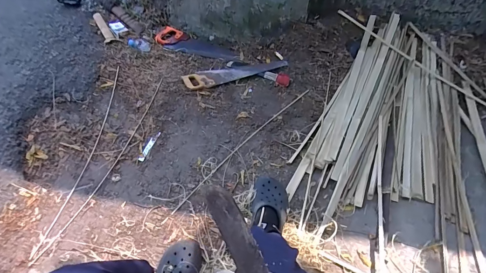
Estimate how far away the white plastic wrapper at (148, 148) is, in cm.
115.8
